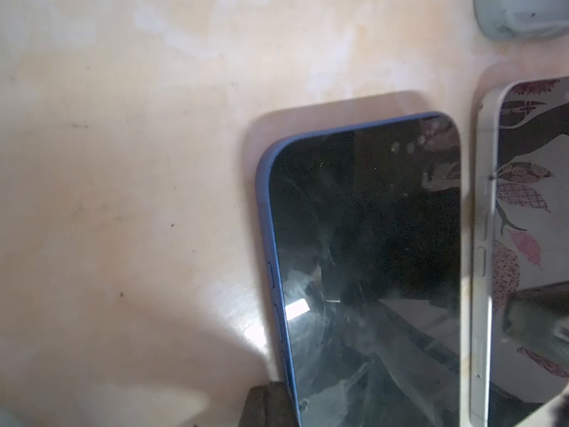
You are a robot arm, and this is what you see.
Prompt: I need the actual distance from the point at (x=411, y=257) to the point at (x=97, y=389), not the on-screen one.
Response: Approx. 0.101 meters

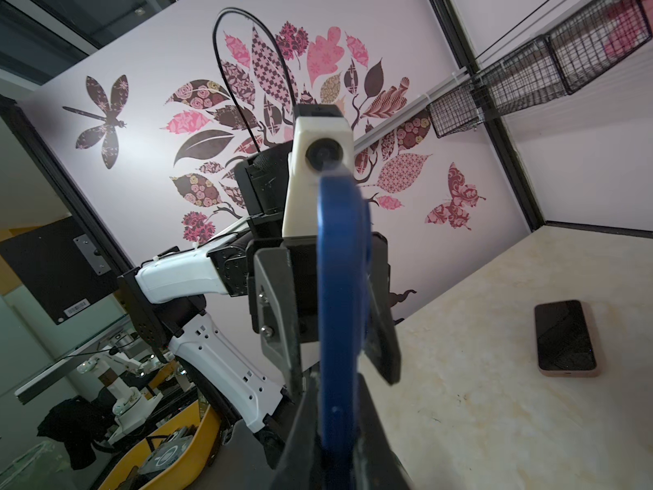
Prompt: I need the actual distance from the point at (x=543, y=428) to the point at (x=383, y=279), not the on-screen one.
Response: Approx. 0.387 meters

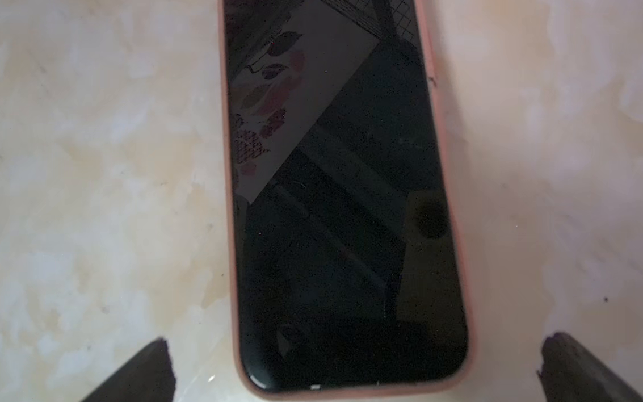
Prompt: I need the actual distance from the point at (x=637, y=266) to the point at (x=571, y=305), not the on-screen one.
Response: Approx. 0.022 meters

